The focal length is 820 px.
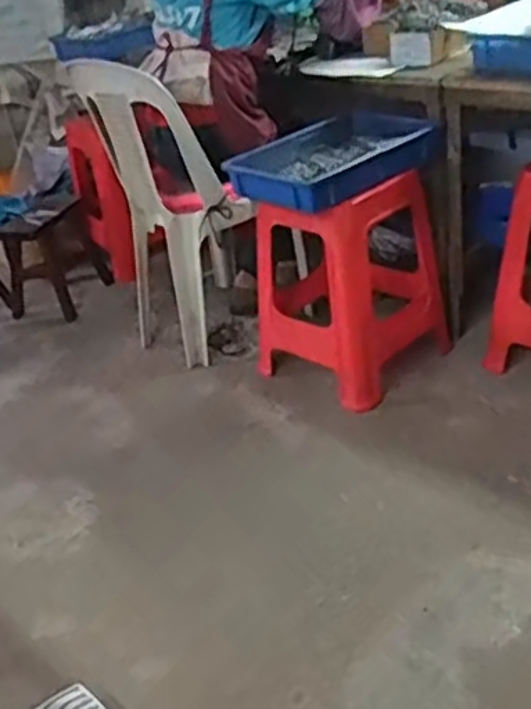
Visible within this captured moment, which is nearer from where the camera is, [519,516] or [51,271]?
[519,516]

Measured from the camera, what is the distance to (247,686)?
3.950 feet

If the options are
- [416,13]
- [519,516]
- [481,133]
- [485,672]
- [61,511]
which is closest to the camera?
[485,672]

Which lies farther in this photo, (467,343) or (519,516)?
(467,343)

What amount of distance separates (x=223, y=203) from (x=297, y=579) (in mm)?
872

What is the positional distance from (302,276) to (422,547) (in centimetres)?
94.7

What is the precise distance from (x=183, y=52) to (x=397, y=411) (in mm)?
908

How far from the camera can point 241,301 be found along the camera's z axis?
2162mm

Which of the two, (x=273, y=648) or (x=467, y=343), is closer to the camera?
(x=273, y=648)

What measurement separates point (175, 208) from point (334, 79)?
0.472 meters

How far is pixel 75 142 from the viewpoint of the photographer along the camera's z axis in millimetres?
2459

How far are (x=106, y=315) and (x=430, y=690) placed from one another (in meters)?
1.499

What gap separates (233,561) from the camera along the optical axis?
1476mm

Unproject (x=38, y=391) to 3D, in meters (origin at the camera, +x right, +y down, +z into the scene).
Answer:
(-0.567, 0.095, 2.035)

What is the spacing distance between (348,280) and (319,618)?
710mm

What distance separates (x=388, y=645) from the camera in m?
1.275

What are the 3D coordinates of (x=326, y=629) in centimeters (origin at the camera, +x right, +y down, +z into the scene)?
(9.8, 44.4, 130.2)

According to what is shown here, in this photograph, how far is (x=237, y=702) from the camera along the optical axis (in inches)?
46.39

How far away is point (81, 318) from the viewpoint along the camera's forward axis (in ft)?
7.804

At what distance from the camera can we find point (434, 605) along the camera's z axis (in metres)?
1.340

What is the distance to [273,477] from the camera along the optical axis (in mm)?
1665

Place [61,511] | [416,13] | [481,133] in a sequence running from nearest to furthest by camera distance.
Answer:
[61,511]
[416,13]
[481,133]

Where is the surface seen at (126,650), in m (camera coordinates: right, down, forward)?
(-0.216, 0.460, 1.249)
